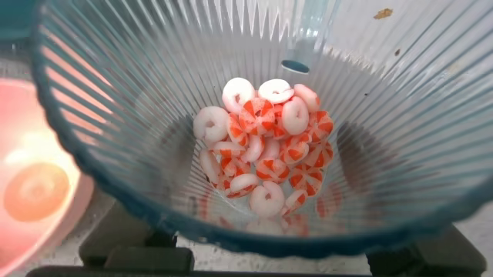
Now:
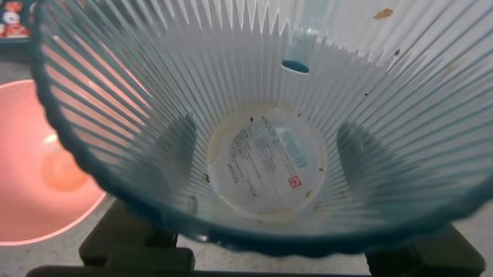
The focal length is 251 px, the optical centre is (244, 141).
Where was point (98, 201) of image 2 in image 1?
[25, 256]
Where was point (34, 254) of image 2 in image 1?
out of view
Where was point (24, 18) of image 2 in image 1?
hidden
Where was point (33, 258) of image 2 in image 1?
out of view
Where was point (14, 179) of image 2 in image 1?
out of view
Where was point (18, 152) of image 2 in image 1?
out of view
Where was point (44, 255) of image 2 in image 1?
out of view
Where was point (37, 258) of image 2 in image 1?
out of view
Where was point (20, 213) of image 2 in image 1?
out of view
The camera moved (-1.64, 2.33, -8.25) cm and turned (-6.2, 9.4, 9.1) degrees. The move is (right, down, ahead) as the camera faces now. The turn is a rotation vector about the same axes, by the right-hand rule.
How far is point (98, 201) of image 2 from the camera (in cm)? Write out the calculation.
Match in image 1: (25, 256)
Lens distortion: small
With the camera's turn undone = (25, 256) rotated by (6.2, -9.4, -9.1) degrees = (-21, 280)
Parallax in x = -21 - 98 = -119 px
Pixels from centre = -21 - 244 = -265 px
Depth = (focal length · move right - pixels from centre · move ahead) / parallax = (251 · (-1.64) - (-265) · (-8.25)) / (-119) = (-411.64 - 2186.25) / (-119) = -2597.89 / (-119) = 21.8 cm
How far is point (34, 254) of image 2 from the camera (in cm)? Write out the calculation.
Match in image 1: out of view, so can't triangulate
Estimated depth ≈ 25.9 cm
